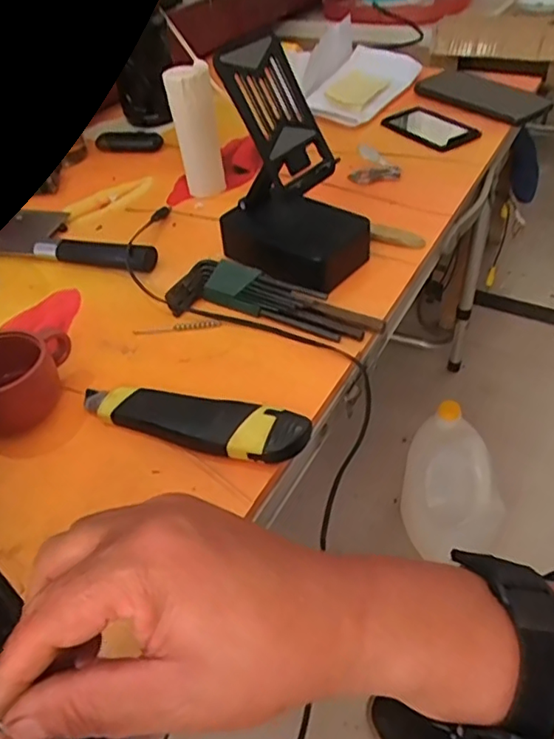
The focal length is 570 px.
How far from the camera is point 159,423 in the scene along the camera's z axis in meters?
0.374

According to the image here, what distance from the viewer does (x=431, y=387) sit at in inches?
42.53

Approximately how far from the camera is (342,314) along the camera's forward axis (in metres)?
0.453

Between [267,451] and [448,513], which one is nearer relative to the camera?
[267,451]

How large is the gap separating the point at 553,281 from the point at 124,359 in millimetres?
1202

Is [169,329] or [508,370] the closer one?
[169,329]

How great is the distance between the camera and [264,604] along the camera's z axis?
0.196 meters

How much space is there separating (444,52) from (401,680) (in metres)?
0.895

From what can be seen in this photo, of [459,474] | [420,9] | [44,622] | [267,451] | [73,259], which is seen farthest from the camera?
[420,9]

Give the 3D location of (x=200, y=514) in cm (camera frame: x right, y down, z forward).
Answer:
(-2.9, 5.5, 21.6)

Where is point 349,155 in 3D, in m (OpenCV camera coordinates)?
(0.081, -0.238, 0.640)

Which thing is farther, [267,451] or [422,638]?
[267,451]

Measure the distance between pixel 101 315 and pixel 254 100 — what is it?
0.693 feet

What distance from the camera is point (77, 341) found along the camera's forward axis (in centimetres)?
46.6

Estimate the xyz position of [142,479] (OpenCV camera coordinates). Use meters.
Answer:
(-0.084, 0.069, 0.361)

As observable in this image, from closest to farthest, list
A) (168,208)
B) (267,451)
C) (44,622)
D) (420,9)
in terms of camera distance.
(44,622) → (267,451) → (168,208) → (420,9)

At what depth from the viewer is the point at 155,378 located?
430 mm

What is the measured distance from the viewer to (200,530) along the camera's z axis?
0.676ft

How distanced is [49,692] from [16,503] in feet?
0.591

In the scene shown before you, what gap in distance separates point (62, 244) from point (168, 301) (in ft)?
0.443

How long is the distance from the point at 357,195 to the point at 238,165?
0.149 m

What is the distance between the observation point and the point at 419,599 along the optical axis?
21.3 cm

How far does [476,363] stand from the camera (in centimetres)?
113.1
